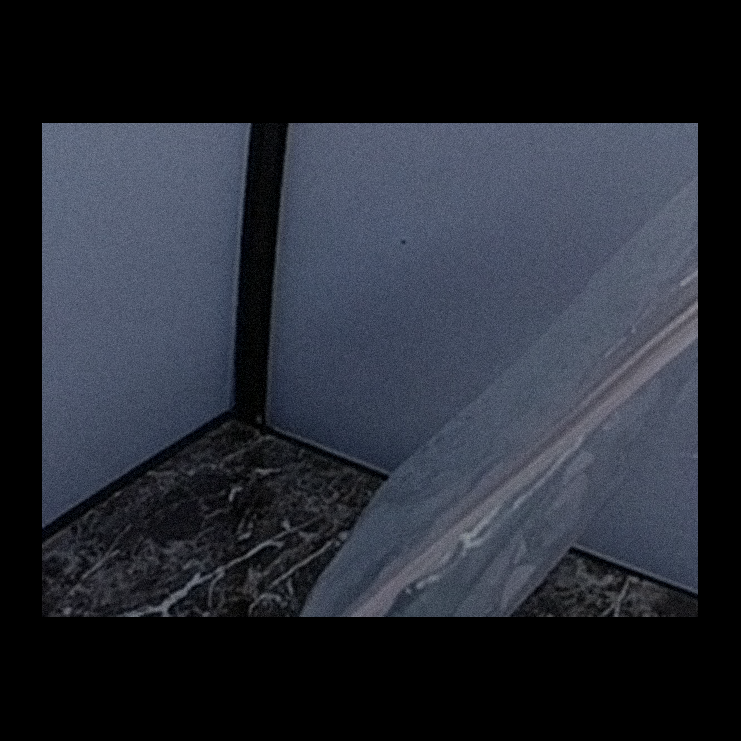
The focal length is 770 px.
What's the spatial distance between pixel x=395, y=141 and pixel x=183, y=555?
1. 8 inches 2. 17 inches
2.
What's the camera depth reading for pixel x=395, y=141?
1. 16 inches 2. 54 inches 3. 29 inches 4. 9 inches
3.
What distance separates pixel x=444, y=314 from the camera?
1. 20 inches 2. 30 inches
2.
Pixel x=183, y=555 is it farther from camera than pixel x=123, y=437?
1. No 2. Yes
1.
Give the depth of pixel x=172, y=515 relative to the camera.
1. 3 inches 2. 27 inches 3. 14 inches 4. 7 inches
2.
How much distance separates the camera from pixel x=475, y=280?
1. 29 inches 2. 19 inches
1.
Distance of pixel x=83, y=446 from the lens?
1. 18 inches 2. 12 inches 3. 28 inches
3.
